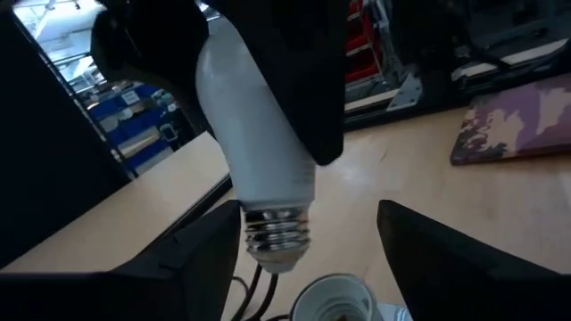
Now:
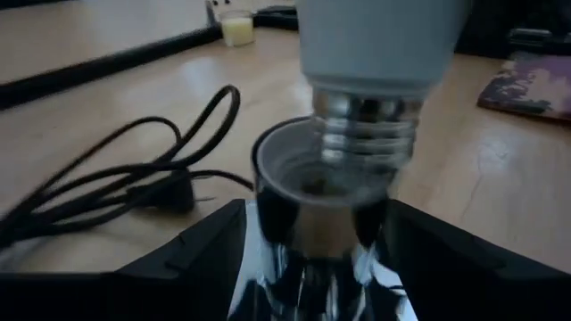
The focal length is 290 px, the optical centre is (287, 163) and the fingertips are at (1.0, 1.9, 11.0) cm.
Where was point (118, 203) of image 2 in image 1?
out of view
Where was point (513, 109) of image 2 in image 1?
[480, 159]
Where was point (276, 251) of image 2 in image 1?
out of view
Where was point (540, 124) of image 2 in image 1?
[508, 164]
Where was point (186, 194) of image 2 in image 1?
out of view
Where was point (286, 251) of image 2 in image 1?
out of view
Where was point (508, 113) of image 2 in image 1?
[481, 163]
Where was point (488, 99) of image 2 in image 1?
[456, 158]
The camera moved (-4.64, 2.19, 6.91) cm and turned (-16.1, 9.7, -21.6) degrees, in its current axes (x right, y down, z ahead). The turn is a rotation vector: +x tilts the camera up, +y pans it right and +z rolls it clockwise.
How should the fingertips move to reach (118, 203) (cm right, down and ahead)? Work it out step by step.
In image 1: out of view, so can't triangulate
Depth ≈ 17.7 cm
Right of the camera = (x - centre x) * depth / focal length = (118 - 287) * 17.7 / 290 = -10.3 cm
Down from the camera = (y - centre y) * depth / focal length = (203 - 163) * 17.7 / 290 = 2.4 cm
From the fingertips = (right, down, depth) - fingertips = (-10.3, 2.4, 17.7) - (1.0, 1.9, 11.0) = (-11.3, 0.5, 6.7) cm
Between the fingers? no
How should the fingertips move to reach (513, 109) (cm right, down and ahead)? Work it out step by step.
In image 1: (480, 159)
Lens distortion: small
Corrected for the turn = (480, 159) rotated by (16.1, -9.7, 21.6) degrees = (422, 140)
Shift in x = 422 - 513 = -91 px
Pixels from centre = 422 - 287 = 135 px
Depth = (focal length * move right - pixels from centre * move ahead) / shift = (290 * (-4.64) - 135 * 6.91) / (-91) = (-1345.6 - 932.85) / (-91) = -2278.45 / (-91) = 25.0 cm
Right of the camera ≈ 19.8 cm
Down from the camera ≈ -4.7 cm
From the fingertips = (right, down, depth) - fingertips = (19.8, -4.7, 25.0) - (1.0, 1.9, 11.0) = (18.8, -6.6, 14.0) cm
Between the fingers? no
